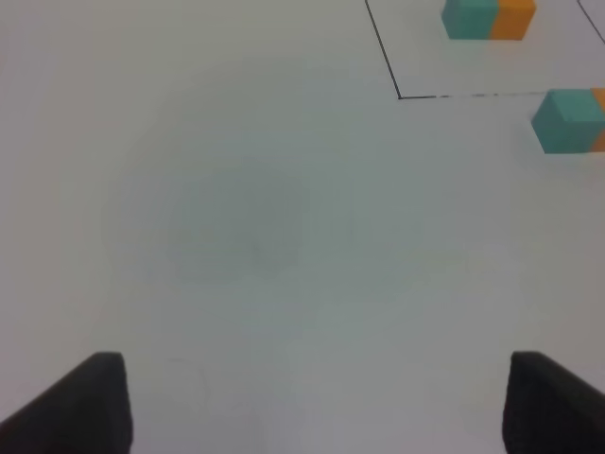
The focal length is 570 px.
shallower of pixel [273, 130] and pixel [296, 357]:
pixel [296, 357]
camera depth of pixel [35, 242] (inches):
17
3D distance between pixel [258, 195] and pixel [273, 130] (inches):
3
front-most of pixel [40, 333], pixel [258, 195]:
pixel [40, 333]
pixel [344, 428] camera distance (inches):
14
